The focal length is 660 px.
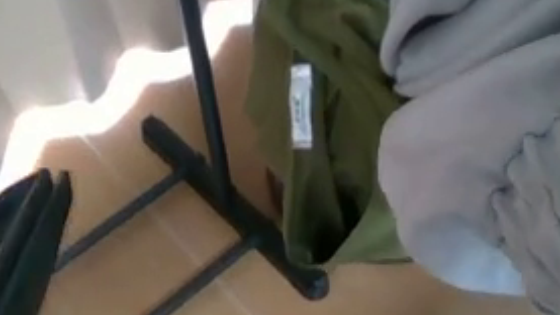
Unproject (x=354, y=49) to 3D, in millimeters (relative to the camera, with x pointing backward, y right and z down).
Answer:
(-497, 53, -79)

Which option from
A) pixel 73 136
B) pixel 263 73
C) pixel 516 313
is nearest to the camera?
pixel 263 73

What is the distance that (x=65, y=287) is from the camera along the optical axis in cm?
89.0

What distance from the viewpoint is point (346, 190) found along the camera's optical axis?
566 millimetres

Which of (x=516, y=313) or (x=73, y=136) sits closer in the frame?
(x=516, y=313)

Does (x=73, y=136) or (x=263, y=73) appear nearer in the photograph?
(x=263, y=73)

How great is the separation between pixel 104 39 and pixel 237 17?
0.254 m

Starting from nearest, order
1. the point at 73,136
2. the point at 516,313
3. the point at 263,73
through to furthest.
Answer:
the point at 263,73, the point at 516,313, the point at 73,136

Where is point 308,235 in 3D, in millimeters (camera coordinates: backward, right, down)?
(-606, 25, 70)

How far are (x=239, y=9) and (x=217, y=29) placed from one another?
53 millimetres

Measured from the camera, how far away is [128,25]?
1004 mm

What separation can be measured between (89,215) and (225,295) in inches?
9.57

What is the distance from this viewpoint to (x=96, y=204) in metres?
0.971

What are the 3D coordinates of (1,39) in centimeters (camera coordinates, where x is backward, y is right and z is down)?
(-86.5, -36.2, -15.4)

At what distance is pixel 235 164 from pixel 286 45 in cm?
48.6

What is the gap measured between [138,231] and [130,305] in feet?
0.375

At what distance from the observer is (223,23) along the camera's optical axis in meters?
1.136

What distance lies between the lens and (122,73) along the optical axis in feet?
3.456

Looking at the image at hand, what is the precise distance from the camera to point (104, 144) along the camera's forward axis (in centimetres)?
103.3

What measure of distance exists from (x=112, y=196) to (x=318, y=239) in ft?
1.527

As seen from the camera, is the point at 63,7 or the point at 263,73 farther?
the point at 63,7

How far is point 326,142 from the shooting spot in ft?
1.795

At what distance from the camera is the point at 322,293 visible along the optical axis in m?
0.867
